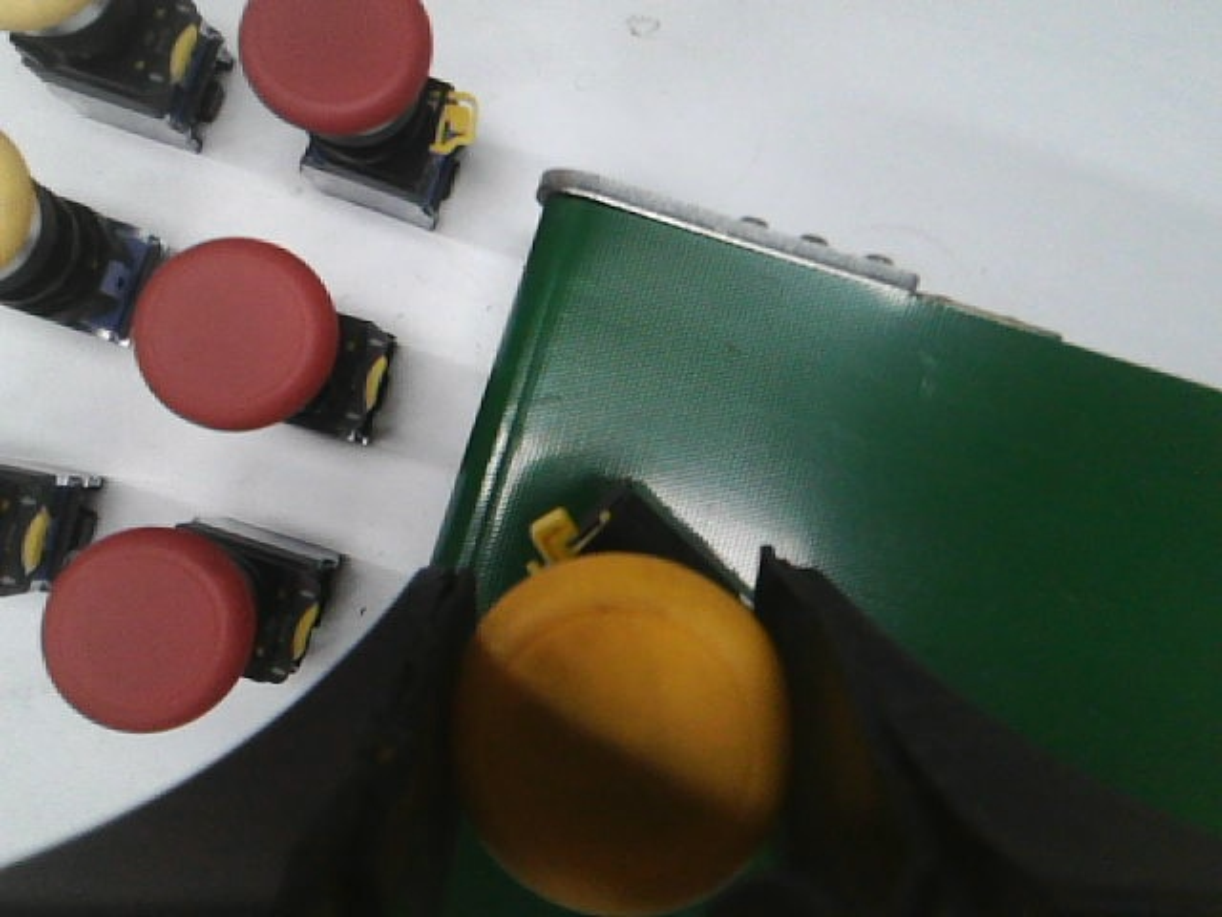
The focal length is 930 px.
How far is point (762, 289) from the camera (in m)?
0.194
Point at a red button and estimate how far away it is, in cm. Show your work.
Position in the image: (149, 612)
Edge pixels: (148, 528), (148, 730)
Span in pixels = 730 − 528 = 202 px
Real span ≈ 3.8 cm
Depth = focal length × real span / span in pixels = 930 × 3.8 / 202 = 17.5 cm
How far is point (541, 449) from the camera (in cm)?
18.9
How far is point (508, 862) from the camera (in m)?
0.105
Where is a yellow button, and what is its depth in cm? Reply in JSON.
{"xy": [20, 201], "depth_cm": 18.4}
